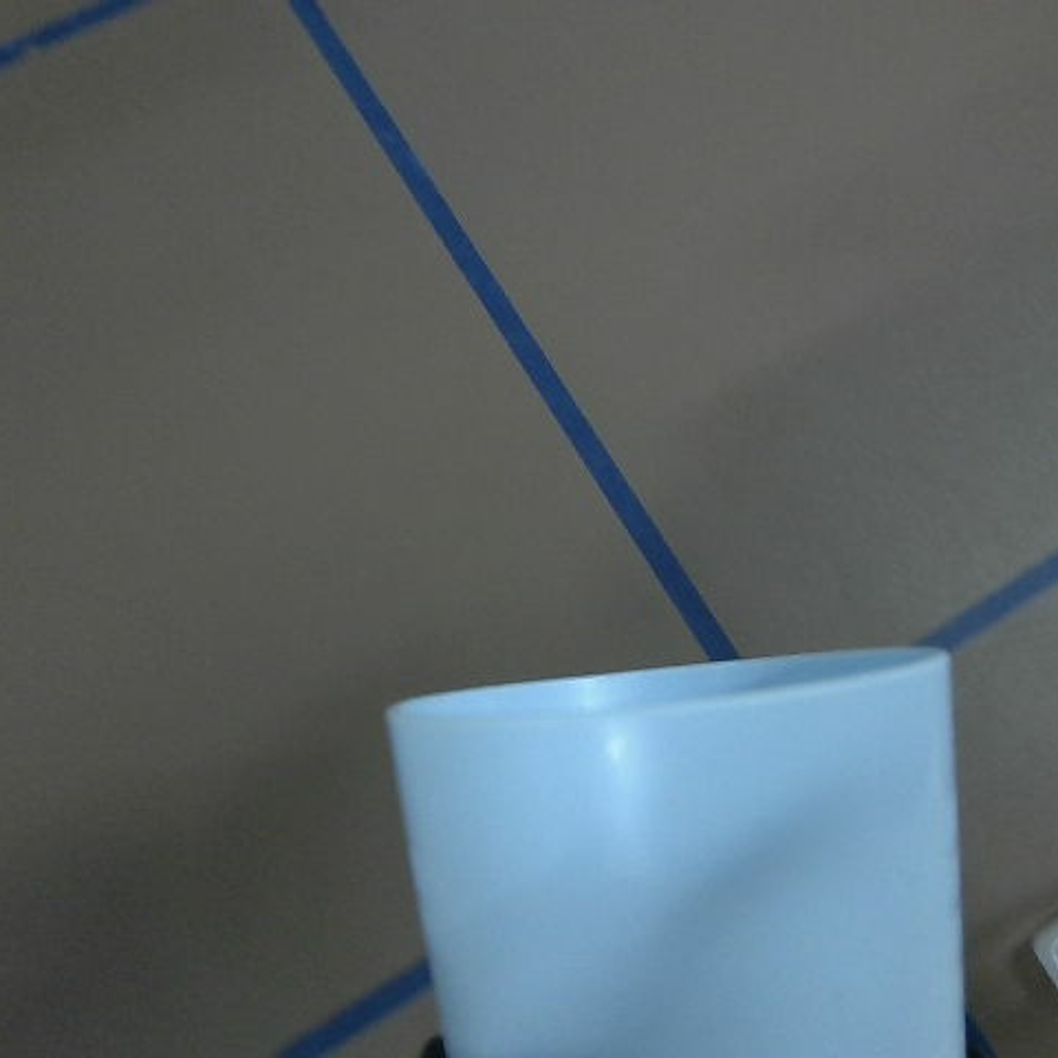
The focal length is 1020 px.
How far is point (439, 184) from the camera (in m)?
0.404
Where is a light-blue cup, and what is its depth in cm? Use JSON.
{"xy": [695, 860], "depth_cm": 11.4}
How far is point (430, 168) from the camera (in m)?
0.405
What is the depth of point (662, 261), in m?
0.403
